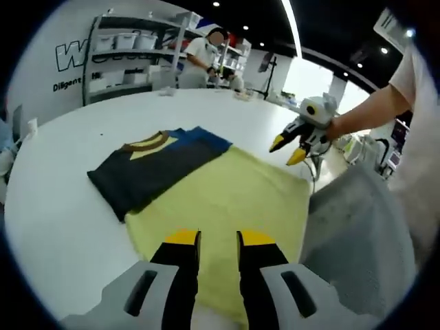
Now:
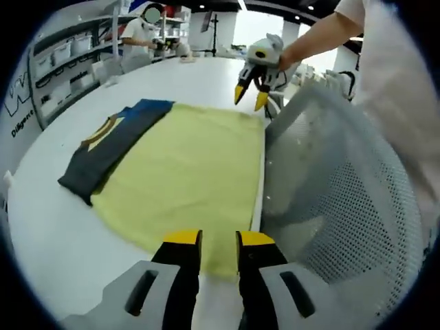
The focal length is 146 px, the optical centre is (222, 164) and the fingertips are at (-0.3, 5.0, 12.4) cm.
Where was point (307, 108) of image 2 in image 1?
[351, 186]
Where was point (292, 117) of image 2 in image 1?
[334, 191]
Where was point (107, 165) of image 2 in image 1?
[152, 189]
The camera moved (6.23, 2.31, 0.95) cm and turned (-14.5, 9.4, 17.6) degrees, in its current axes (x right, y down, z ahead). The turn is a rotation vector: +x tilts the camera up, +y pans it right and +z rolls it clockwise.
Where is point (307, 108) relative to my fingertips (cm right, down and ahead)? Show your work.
Same point in image 1: (351, 186)
Lens distortion: too large to triangulate
Depth by eye ≈ 23.1 cm
Right of the camera ≈ 16.3 cm
Down from the camera ≈ -10.7 cm
Offset = (right, down, depth) - fingertips = (16.3, -10.7, 23.1) - (-0.3, 5.0, 12.4) = (16.6, -15.7, 10.7) cm
Is that point where the fingertips would close? no
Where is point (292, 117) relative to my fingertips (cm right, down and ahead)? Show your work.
Same point in image 1: (334, 191)
Lens distortion: too large to triangulate
Depth by eye ≈ 27.0 cm
Right of the camera ≈ 14.6 cm
Down from the camera ≈ -9.8 cm
Offset = (right, down, depth) - fingertips = (14.6, -9.8, 27.0) - (-0.3, 5.0, 12.4) = (14.9, -14.8, 14.6) cm
Is that point where the fingertips would close? no
